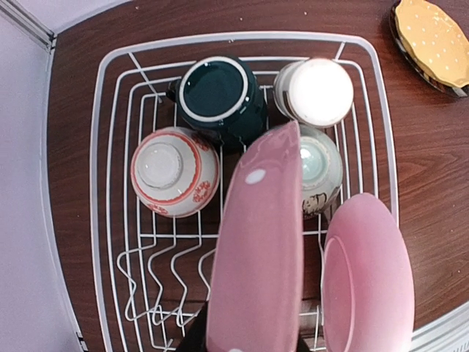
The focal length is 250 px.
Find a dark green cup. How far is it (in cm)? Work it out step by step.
Position in the image: (218, 97)
Edges: (192, 128), (255, 78)
Apparent size = √((255 − 192)² + (128 − 78)²) = 80 px
Physical size ≈ 7.6 cm
Distance from the camera = focal length × physical size / apparent size = 250 × 7.6 / 80 = 23.8 cm
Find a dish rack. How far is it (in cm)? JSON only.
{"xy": [142, 265], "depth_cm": 31.6}
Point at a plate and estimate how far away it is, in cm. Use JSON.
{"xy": [368, 307], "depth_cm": 13.0}
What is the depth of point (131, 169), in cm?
26.6
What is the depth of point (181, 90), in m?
0.23
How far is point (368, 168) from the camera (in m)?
0.32
